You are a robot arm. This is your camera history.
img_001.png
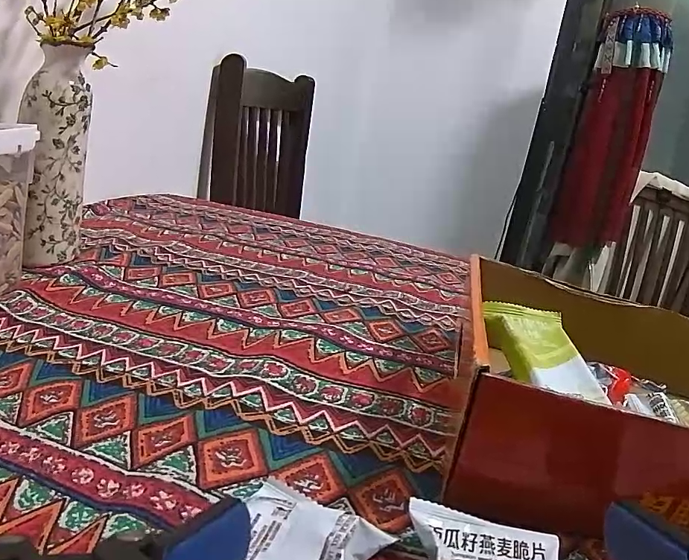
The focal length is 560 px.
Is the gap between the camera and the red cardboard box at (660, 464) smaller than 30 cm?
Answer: yep
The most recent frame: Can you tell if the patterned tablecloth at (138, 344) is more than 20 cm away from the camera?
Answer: yep
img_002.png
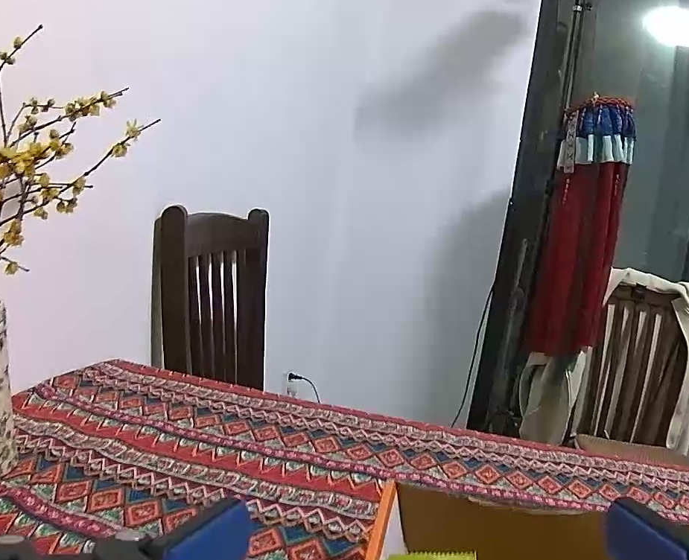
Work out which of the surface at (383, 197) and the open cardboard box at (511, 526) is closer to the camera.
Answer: Should be the open cardboard box at (511, 526).
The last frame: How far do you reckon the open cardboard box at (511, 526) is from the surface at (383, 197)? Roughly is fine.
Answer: Roughly 166 cm.
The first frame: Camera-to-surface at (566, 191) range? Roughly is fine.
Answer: The surface at (566, 191) sits about 157 cm away.
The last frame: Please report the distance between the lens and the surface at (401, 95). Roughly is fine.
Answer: Looks like 192 cm.
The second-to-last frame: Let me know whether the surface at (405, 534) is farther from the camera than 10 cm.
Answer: yep
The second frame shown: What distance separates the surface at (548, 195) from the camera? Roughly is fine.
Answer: Approximately 163 cm.
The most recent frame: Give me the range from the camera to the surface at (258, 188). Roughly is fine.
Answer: The depth is 126 cm.
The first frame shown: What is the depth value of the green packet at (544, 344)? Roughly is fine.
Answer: Roughly 31 cm from the viewpoint.
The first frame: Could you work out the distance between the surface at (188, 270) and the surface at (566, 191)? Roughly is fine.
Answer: roughly 137 cm
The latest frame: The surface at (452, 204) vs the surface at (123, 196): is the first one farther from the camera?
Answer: yep
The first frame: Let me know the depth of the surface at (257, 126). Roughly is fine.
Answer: Somewhere near 102 cm.
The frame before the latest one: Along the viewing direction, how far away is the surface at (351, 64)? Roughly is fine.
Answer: 159 cm, roughly.
